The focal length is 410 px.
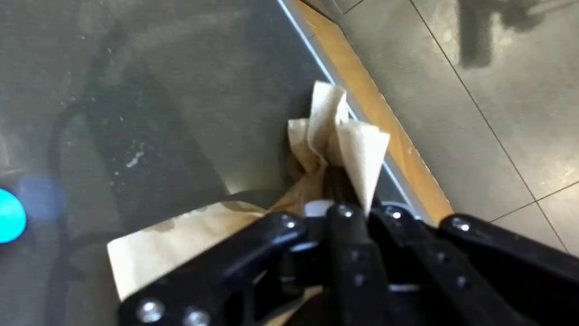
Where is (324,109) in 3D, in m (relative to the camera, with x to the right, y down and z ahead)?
(0.015, -0.022, 0.170)

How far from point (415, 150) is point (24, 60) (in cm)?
90.1

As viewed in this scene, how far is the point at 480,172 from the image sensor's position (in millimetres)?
1043

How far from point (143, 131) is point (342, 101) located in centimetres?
9.7

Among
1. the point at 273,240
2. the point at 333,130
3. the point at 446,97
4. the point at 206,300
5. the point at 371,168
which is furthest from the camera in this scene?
the point at 446,97

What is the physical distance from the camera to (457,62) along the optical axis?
3.223ft

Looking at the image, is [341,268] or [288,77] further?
[288,77]

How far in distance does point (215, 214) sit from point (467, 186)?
995mm

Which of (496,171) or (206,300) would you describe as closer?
(206,300)

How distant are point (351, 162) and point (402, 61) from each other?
3.030 feet

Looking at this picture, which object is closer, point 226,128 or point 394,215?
point 394,215

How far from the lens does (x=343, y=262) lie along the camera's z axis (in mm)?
96

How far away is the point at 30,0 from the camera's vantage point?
0.191 m

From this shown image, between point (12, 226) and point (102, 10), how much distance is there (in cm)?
12.4

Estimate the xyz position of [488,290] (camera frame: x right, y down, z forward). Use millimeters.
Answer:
(42, 27, 89)

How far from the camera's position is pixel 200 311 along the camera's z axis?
8.7cm

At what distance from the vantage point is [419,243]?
105 mm

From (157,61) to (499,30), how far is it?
3.171ft

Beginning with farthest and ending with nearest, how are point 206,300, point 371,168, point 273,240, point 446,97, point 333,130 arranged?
point 446,97 → point 333,130 → point 371,168 → point 273,240 → point 206,300

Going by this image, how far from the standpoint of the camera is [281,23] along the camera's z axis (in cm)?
16.9

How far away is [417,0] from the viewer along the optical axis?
3.151ft

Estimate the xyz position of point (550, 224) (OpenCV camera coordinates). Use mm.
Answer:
(644, 152, 1046)

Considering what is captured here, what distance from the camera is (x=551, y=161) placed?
100.3 cm
